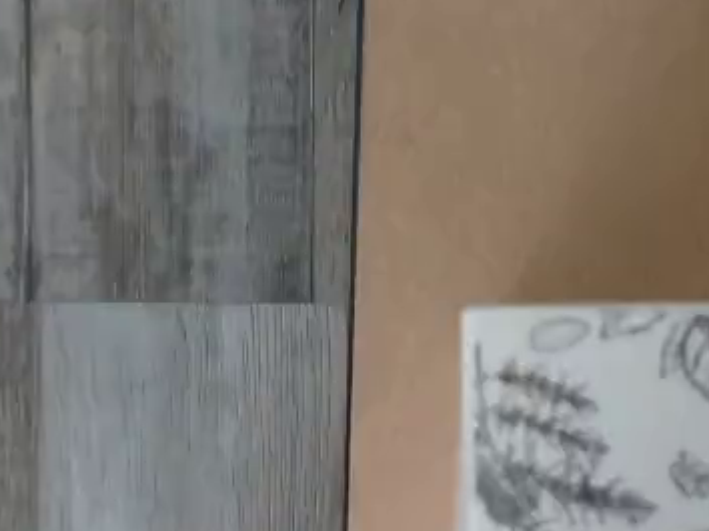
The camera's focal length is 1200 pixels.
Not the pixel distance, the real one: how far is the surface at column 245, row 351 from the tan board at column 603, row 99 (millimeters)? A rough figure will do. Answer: Approx. 137 mm.
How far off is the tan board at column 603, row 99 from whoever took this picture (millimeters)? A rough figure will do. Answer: Approx. 292 mm.
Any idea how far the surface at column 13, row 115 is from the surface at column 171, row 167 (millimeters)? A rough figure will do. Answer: Approx. 50 mm.
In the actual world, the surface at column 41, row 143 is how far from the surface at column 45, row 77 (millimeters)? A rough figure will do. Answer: Approx. 20 mm.
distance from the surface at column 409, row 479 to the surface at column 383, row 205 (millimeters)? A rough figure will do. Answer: Approx. 67 mm.
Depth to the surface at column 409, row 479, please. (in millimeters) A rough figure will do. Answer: Approx. 288 mm.
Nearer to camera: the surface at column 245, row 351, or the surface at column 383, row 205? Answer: The surface at column 383, row 205.
